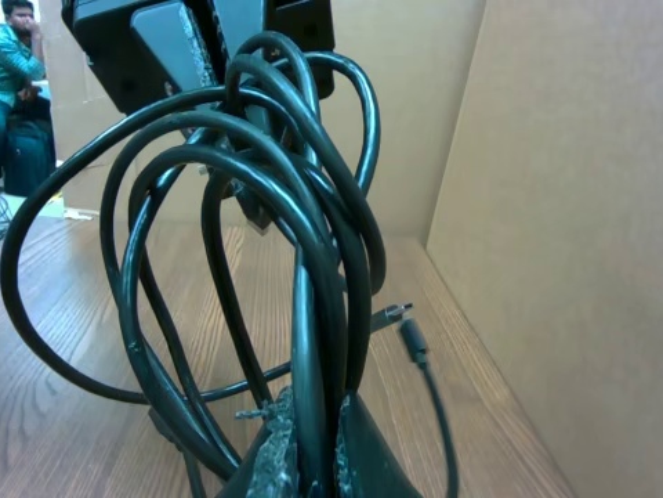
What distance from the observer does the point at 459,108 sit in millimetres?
899

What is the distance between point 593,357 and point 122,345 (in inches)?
21.64

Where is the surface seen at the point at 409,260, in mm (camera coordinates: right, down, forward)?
(159, 24, 911)

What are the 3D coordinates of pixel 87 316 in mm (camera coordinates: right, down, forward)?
(-343, 94, 631)

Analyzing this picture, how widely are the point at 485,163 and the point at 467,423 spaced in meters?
0.41

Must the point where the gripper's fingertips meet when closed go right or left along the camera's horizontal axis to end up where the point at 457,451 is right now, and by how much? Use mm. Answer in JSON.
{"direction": "right", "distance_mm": 136}

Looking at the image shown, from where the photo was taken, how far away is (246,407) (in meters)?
0.51

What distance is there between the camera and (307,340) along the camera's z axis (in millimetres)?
84

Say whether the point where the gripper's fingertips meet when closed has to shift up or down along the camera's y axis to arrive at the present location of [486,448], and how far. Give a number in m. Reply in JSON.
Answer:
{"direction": "down", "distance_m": 0.184}

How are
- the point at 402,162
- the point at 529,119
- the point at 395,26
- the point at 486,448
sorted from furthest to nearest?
the point at 402,162, the point at 395,26, the point at 529,119, the point at 486,448

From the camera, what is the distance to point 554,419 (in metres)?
0.49

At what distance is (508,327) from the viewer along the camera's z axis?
60.5 centimetres

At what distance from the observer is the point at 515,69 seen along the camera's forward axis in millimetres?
649

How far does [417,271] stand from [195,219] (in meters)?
0.49

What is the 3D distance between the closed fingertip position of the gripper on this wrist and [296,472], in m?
0.03

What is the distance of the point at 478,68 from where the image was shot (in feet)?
2.58

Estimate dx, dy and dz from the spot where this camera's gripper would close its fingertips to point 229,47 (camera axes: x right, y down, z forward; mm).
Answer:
(-35, -104, 60)

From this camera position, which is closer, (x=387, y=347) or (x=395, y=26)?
(x=387, y=347)

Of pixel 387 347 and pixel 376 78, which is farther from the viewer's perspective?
pixel 376 78

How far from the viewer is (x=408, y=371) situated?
594 mm

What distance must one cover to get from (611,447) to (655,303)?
141 mm

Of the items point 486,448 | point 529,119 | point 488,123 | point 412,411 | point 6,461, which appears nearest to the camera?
point 6,461

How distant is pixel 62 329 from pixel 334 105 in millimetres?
610

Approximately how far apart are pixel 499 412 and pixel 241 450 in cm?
30.8

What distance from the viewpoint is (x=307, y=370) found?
0.08 metres

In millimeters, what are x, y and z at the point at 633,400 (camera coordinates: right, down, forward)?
(265, 133, 389)
